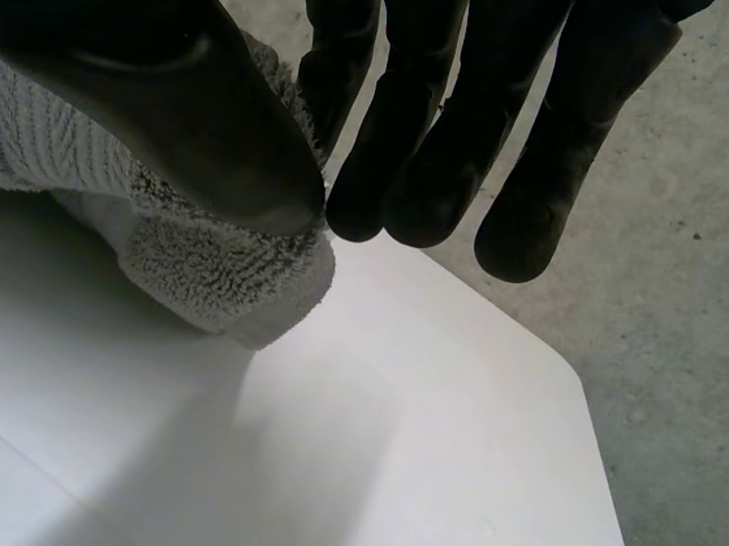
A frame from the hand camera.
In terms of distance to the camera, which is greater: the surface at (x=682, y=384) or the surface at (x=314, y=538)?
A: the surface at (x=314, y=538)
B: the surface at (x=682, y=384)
B
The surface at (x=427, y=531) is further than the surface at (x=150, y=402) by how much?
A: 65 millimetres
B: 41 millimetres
B
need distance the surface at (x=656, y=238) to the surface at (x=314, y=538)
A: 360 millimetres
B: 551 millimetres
B
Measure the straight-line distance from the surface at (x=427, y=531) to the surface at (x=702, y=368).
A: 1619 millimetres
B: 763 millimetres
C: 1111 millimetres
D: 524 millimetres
D
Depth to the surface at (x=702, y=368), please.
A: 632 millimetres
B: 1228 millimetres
A
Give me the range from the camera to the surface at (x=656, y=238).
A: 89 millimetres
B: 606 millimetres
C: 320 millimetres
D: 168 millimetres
B
